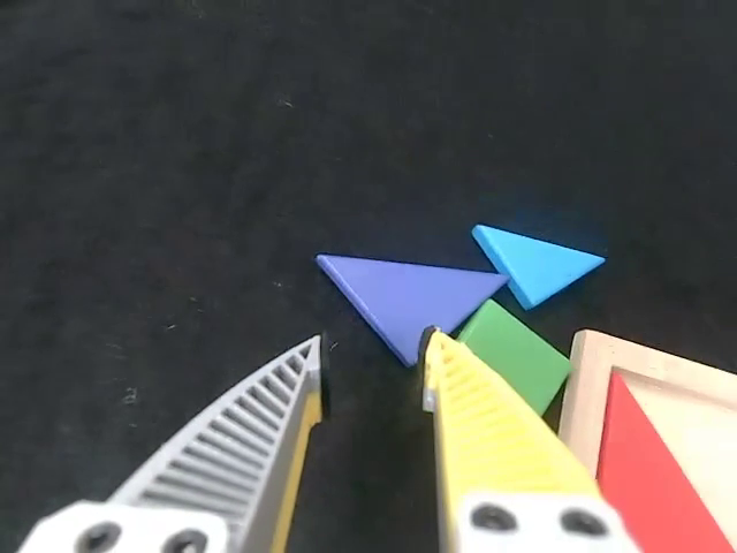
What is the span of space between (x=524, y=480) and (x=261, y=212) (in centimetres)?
12.9

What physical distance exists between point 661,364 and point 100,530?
6.85 inches

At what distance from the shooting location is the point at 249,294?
0.176 metres

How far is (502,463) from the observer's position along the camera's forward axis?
89 mm

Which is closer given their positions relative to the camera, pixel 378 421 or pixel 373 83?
pixel 378 421

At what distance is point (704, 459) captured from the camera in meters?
0.176

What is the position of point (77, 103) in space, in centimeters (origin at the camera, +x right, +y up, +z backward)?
(-10.0, 6.0, -19.0)

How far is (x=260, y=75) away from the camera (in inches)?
7.91

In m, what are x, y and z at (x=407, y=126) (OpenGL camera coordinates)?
(0.020, 0.055, -0.201)

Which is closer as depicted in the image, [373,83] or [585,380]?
[585,380]

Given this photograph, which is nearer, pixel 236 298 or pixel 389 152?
pixel 236 298

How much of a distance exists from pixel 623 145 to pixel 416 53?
0.090 m

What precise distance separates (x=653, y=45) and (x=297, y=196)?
16.8 cm

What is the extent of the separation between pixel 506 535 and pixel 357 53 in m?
0.184

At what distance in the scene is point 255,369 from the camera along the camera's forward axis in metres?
0.170

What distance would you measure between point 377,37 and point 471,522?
189 mm

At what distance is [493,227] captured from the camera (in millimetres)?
193

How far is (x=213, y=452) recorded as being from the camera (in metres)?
0.090

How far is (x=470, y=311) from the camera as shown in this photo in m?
0.174

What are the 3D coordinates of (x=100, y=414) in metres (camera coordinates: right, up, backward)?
(-0.078, -0.044, -0.161)

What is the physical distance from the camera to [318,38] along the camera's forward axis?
0.684 ft
